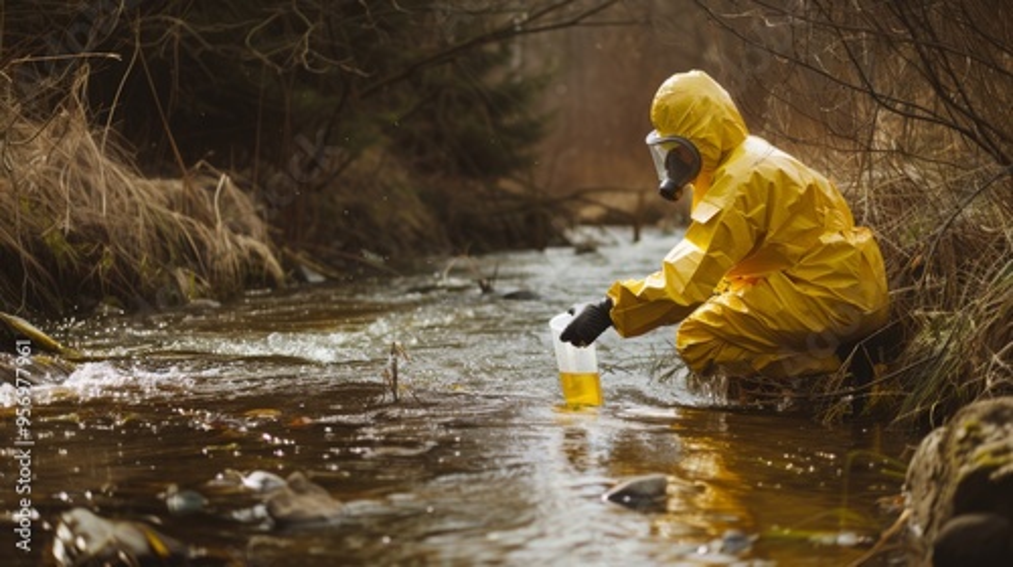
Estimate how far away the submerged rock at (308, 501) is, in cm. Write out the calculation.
Opposite edges: (264, 503), (342, 503)
True size: about 21.1 cm
Size in pixels = 342 - 264 = 78 px
Focal length: about 1530 px
Distance from the camera = focal length * true size / size in pixels = 1530 * 21.1 / 78 = 413.9 cm
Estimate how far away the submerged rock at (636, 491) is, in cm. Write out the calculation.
Opposite edges: (603, 495), (667, 494)
True size: about 18.1 cm
Size in pixels = sqrt((667 - 603)^2 + (495 - 494)^2) = 64 px
Distance from the camera = focal length * true size / size in pixels = 1530 * 18.1 / 64 = 432.7 cm
